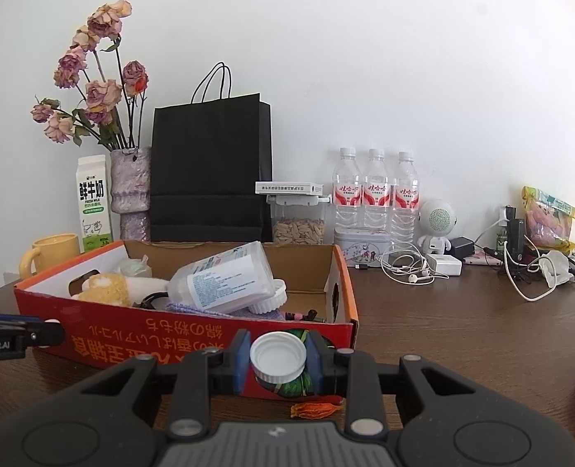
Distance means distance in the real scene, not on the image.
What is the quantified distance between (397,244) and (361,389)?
0.593 meters

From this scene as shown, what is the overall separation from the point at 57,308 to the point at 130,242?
0.776 feet

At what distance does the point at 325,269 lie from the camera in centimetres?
41.0

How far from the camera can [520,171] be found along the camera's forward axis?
59.3cm

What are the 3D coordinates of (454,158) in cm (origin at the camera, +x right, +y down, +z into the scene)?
(38.3, -18.1, 62.2)

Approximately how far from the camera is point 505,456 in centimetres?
3.5

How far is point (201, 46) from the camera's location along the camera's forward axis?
659 mm

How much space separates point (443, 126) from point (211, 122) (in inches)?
20.15

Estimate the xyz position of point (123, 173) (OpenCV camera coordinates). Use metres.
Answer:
(-0.363, -0.142, 0.611)

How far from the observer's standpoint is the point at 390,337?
11.90 inches

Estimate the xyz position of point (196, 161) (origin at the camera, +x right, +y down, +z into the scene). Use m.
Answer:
(-0.185, -0.150, 0.602)

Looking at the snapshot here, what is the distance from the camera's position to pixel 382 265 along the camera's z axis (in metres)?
0.545

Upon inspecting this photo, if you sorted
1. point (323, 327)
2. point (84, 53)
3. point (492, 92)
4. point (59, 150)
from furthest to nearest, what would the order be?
point (59, 150) → point (492, 92) → point (84, 53) → point (323, 327)

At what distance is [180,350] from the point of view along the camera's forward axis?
20.2 cm

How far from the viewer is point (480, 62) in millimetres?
564

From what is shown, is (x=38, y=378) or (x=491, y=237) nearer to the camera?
(x=38, y=378)

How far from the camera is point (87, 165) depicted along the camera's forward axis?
1.928ft

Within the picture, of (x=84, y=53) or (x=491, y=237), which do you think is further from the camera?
(x=491, y=237)

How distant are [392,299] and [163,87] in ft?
2.375

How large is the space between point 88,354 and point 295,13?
78.6cm

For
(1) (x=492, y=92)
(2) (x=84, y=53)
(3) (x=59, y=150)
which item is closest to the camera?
(2) (x=84, y=53)

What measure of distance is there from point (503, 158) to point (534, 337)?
1.646 feet
